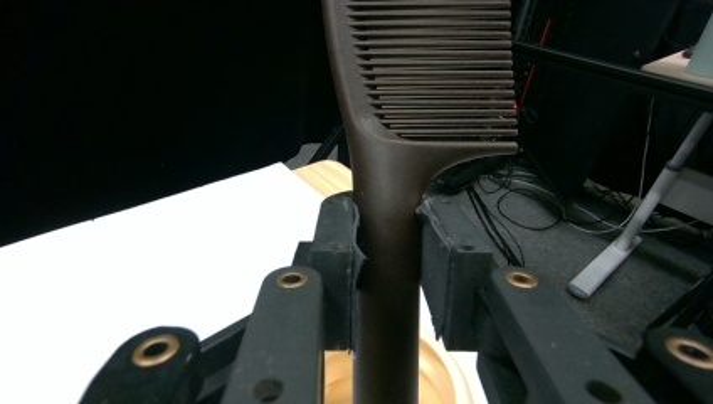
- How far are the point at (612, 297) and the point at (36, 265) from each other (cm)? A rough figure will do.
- Just about 150cm.
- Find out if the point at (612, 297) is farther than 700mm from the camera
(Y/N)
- Y
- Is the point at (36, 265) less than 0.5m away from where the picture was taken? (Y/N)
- Y
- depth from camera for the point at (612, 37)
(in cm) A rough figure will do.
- It's 128cm away.
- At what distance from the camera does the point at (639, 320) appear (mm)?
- It's 1161mm away.
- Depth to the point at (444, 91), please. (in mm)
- Maybe 89mm.
